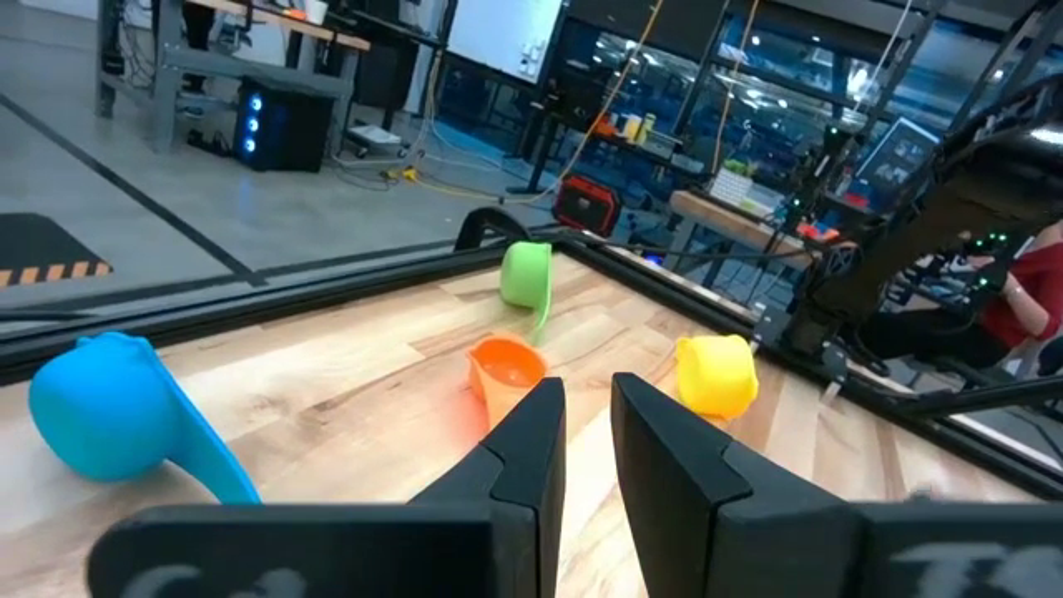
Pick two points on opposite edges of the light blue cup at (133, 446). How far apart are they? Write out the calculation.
Actual span ≈ 5.3 cm
Edges: (90, 479), (190, 404)
Span in the image = √((190 - 90)² + (479 - 404)²) = 125 px
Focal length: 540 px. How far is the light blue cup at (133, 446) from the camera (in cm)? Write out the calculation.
Distance = focal length × actual span / span in the image = 540 × 5.3 / 125 = 22.9 cm
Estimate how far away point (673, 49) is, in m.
3.960
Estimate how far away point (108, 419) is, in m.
0.226
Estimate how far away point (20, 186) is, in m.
2.183
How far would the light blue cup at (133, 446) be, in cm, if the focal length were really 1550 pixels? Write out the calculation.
Distance = focal length × actual span / span in the image = 1550 × 5.3 / 125 = 65.7 cm
